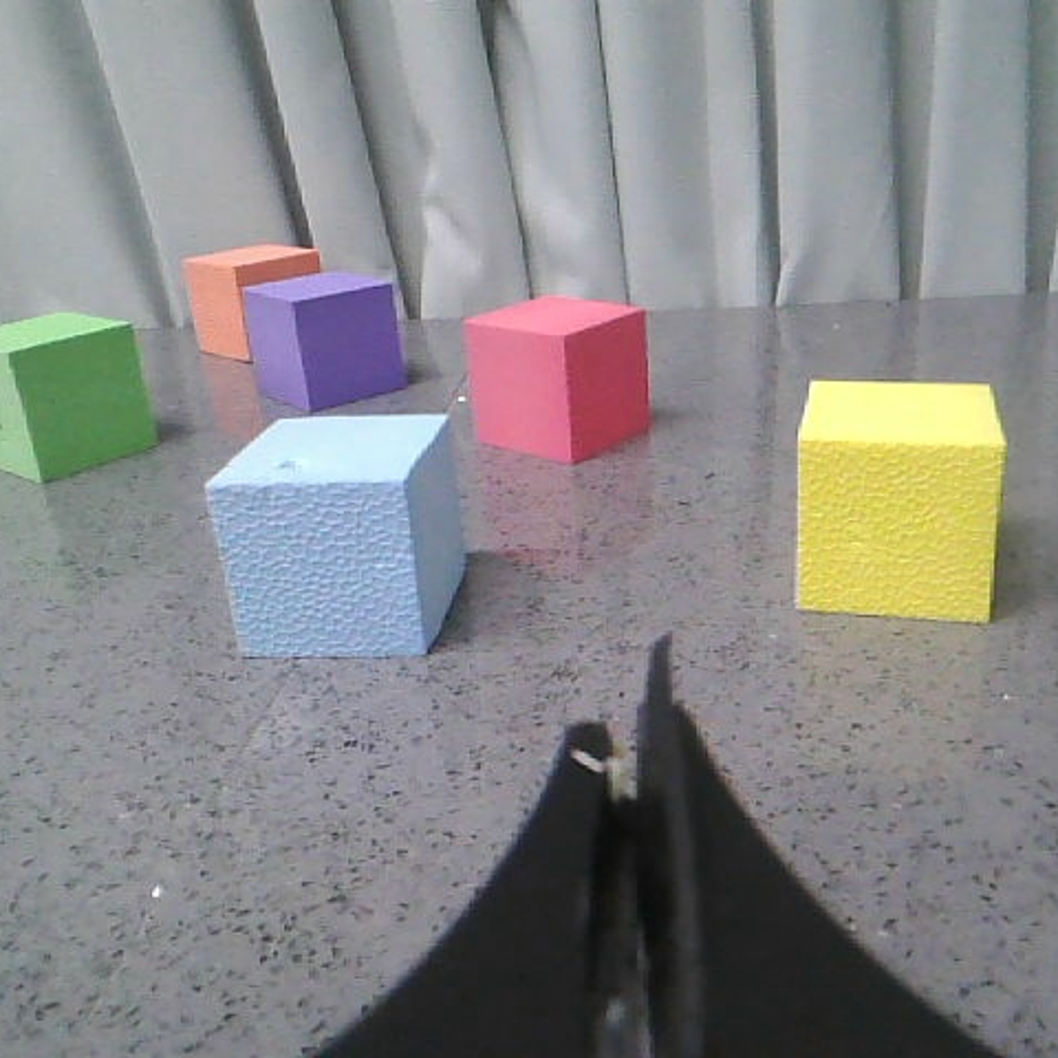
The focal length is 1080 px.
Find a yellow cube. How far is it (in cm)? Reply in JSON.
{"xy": [898, 501], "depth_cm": 33.0}
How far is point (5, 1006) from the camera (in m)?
0.219
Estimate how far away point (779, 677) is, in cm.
31.6
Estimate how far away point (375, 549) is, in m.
0.326
